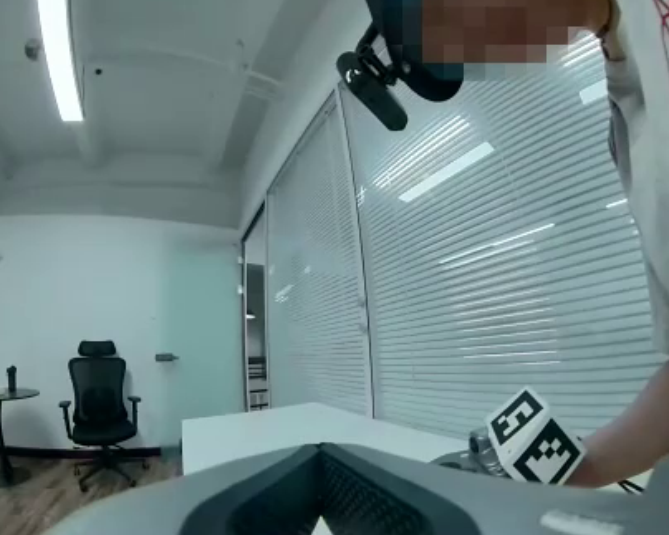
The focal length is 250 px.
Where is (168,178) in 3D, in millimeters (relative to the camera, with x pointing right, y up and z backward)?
(-2045, 1224, -2784)

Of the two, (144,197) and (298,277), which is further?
(144,197)

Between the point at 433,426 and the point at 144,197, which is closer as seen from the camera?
the point at 433,426

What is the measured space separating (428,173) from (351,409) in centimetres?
90.4

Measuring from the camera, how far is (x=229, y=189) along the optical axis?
3183 millimetres

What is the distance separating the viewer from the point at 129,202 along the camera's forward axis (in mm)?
2417

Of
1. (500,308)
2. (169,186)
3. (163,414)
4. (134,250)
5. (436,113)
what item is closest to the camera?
(500,308)

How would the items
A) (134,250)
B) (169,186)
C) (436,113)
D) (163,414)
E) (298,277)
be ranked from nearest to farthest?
(436,113) → (298,277) → (163,414) → (134,250) → (169,186)

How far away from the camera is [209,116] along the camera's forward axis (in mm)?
2527

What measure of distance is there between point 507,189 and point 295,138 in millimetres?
1516

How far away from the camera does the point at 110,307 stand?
1931mm

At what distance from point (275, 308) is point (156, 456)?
203.0 cm

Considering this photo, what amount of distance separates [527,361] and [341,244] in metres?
0.833

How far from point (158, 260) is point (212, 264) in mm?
612

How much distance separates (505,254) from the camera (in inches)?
21.78

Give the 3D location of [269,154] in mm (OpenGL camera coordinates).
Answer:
(-591, 1076, -2282)

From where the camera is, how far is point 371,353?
2.793 ft

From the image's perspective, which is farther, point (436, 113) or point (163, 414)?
point (163, 414)

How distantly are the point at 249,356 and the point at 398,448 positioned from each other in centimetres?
239.3

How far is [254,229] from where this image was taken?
2.773 m

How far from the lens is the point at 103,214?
2.199m

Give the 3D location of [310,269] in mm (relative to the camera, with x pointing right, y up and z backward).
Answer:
(-128, -7, -1338)

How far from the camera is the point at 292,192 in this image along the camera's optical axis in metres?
1.718
